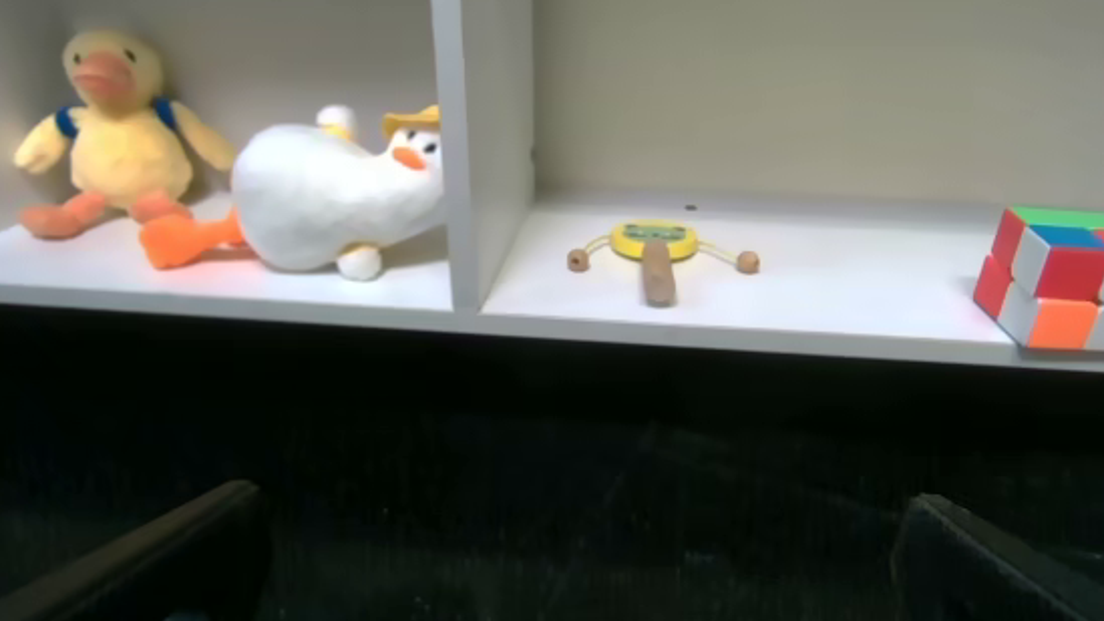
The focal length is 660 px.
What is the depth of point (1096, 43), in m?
0.399
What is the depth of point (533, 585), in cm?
28.7
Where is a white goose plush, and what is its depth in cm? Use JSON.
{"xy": [326, 195], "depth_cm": 32.2}
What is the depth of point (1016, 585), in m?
0.073
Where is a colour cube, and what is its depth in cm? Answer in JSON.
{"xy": [1074, 276], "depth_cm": 27.4}
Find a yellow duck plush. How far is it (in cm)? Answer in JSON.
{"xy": [117, 131], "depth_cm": 39.8}
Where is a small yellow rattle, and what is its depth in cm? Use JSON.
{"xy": [652, 250], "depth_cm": 36.1}
